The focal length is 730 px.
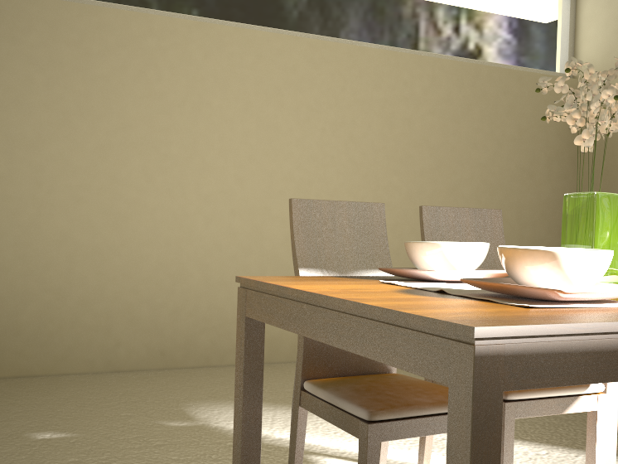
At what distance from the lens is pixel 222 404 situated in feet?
12.3

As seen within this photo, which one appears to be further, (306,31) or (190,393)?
(306,31)

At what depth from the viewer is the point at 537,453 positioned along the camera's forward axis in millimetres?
3137

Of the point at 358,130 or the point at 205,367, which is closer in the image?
the point at 205,367

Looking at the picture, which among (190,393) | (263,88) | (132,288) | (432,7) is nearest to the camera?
(190,393)

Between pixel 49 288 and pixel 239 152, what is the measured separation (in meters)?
1.46

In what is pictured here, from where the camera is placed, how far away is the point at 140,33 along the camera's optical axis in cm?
447

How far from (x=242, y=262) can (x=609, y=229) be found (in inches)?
124

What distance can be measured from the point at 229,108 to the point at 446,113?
1.72 meters

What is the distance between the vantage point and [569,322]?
3.94ft

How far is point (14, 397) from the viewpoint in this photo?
12.3 feet

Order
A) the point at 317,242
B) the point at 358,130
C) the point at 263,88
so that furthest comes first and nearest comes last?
1. the point at 358,130
2. the point at 263,88
3. the point at 317,242

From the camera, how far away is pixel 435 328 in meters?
1.19

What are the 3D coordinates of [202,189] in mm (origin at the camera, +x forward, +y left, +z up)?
(4673, 680, 272)

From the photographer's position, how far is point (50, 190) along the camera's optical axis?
426cm

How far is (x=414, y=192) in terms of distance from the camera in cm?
540

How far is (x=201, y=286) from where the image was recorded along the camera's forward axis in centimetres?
468

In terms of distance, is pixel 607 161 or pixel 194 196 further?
pixel 607 161

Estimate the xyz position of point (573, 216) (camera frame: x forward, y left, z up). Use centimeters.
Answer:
(193, -69, 4)

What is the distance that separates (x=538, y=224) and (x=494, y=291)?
460cm

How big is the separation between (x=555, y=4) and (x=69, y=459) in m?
5.21

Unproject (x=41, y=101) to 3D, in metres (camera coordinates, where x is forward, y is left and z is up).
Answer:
(4.22, 1.55, 0.76)

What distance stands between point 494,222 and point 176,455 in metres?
1.54
